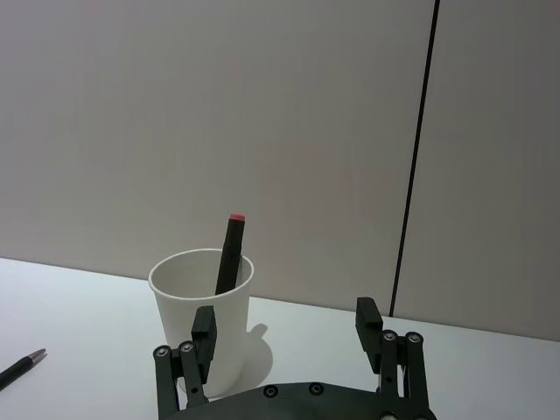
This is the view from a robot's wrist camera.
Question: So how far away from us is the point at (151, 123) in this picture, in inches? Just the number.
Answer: 15.8

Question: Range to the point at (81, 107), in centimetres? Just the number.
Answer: 41.4

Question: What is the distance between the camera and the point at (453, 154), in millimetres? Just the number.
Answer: 332

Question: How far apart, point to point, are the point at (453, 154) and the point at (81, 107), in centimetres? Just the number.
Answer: 42.2

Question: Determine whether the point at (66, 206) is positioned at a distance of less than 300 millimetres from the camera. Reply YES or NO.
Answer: NO

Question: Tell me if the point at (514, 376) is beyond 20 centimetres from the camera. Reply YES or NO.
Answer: YES

